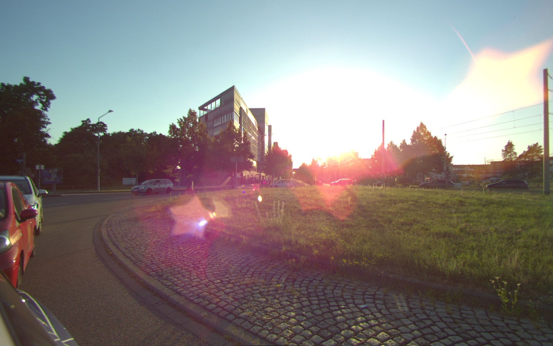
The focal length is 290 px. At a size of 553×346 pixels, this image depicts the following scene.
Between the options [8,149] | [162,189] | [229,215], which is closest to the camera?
[229,215]

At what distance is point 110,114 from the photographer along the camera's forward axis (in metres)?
37.5

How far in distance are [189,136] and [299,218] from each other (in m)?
43.0

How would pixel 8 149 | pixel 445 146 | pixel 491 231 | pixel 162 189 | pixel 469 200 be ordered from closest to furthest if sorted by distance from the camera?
pixel 491 231 < pixel 469 200 < pixel 162 189 < pixel 8 149 < pixel 445 146

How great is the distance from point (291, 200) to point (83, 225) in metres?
7.98

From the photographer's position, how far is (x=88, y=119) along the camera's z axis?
69103mm

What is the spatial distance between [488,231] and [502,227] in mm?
599

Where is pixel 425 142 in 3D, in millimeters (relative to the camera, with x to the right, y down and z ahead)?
(37771, -7090, 70884)

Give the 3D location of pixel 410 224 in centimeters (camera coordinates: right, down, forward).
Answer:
(341, 126, 708)

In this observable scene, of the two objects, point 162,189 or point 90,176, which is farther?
point 90,176

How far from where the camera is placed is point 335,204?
11.7 metres

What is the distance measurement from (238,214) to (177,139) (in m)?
40.3

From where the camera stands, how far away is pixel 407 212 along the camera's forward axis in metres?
8.75

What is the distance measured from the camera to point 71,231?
8.00 m

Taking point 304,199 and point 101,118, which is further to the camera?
point 101,118

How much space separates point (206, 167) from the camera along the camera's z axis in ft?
160

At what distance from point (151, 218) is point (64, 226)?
2.51 metres

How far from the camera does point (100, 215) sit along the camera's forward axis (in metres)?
11.8

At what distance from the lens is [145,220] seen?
9.50 m

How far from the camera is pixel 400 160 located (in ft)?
230

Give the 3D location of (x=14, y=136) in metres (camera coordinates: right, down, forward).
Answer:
(-35.33, -4.69, 39.42)

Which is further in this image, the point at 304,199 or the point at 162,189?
the point at 162,189

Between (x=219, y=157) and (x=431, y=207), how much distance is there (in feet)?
149
